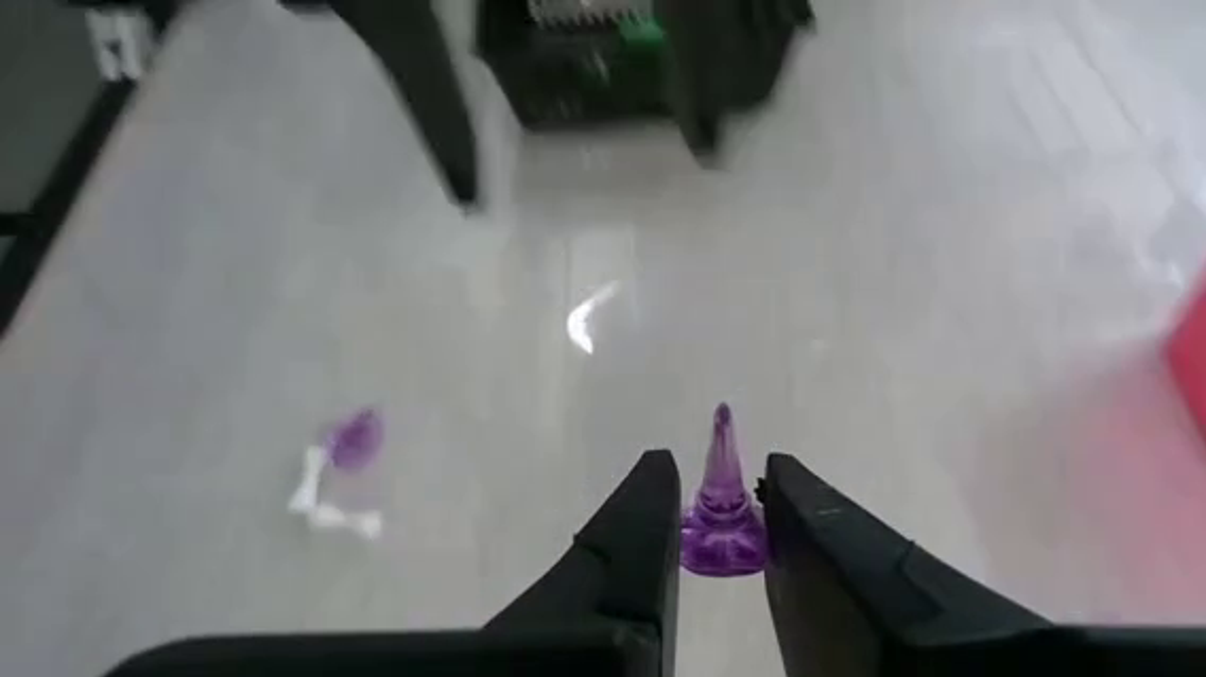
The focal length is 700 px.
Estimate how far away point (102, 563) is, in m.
0.236
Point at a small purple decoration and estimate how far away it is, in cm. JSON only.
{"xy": [355, 436], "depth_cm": 26.0}
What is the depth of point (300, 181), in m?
0.338
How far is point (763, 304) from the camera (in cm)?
29.1
